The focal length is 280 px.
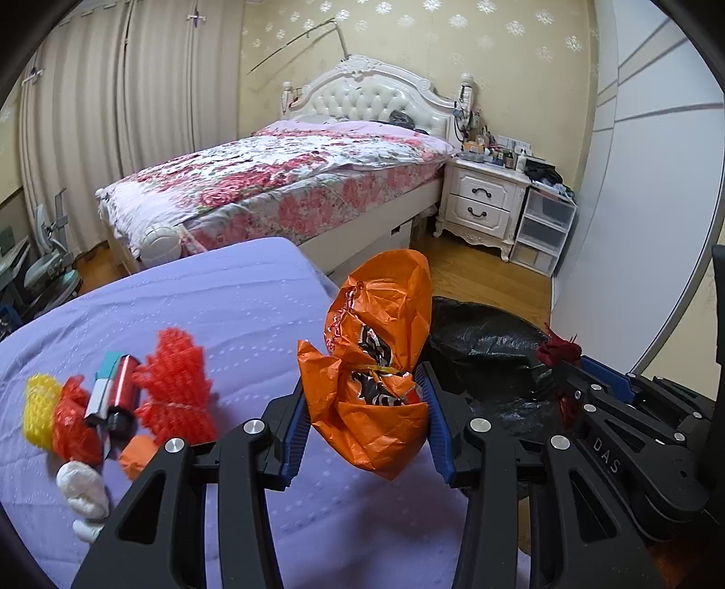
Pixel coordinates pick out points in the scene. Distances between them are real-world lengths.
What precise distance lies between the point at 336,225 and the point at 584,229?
1.217 metres

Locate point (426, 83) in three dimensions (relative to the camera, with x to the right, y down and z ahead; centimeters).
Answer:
(44.9, -164.5, 155.0)

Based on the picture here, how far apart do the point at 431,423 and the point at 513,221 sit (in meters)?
1.739

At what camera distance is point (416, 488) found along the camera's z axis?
133 millimetres

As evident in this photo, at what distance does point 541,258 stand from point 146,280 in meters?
1.908

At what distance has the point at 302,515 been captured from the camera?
0.118 m

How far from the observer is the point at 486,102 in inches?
58.03

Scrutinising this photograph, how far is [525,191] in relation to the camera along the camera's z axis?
1.359 m

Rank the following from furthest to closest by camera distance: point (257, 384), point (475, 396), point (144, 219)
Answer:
1. point (144, 219)
2. point (475, 396)
3. point (257, 384)

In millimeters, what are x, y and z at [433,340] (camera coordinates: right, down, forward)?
(95, 52, 384)

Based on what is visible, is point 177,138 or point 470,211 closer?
point 470,211

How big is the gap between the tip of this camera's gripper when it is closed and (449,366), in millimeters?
285

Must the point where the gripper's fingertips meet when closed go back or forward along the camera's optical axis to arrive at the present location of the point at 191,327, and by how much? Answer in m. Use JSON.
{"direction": "forward", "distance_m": 0.095}

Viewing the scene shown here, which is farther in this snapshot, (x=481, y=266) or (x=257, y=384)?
(x=481, y=266)

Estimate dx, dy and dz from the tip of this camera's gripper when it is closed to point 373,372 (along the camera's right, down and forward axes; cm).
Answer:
(0.3, -1.0, -3.3)

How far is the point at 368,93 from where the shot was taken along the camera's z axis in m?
1.798

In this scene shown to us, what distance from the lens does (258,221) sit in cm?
64.9

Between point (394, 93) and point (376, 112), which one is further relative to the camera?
point (376, 112)

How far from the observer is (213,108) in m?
2.067

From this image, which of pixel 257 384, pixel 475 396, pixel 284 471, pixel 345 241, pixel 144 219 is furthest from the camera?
pixel 345 241

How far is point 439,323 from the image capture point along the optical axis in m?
0.383

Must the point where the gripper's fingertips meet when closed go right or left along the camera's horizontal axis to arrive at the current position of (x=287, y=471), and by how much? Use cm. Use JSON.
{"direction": "left", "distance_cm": 2.1}

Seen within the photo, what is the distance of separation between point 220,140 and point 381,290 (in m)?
3.305

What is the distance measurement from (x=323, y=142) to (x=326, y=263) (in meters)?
0.869

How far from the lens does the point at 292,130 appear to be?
187.6 centimetres

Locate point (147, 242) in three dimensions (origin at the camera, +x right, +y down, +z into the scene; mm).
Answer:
(-405, -114, 387)

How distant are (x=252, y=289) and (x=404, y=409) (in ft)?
0.759
